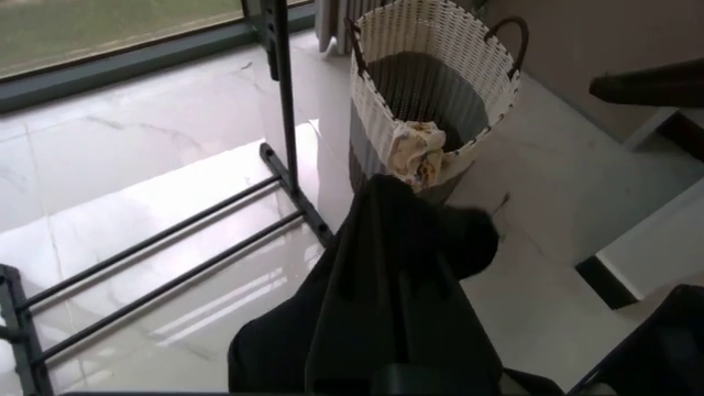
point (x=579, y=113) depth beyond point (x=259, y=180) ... 0.3m
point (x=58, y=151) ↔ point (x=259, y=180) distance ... 0.6m
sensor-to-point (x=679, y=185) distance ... 1.2m
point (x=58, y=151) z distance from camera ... 1.1m
